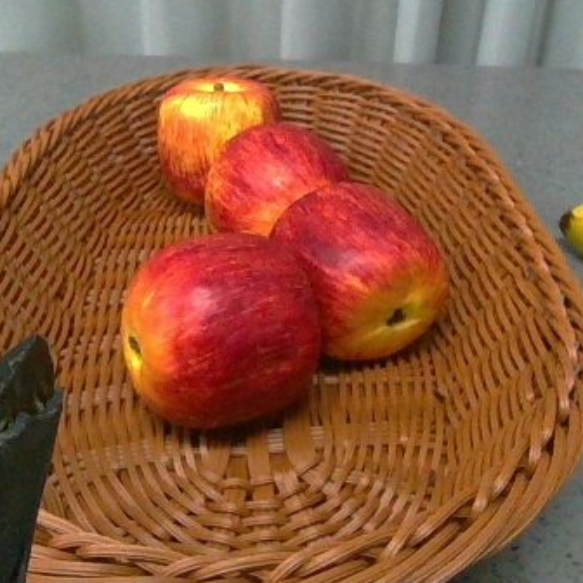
[request] The basket at (530, 467) within 0.3 metres of the fingers' ends? Reply YES or NO.
[reply] YES.
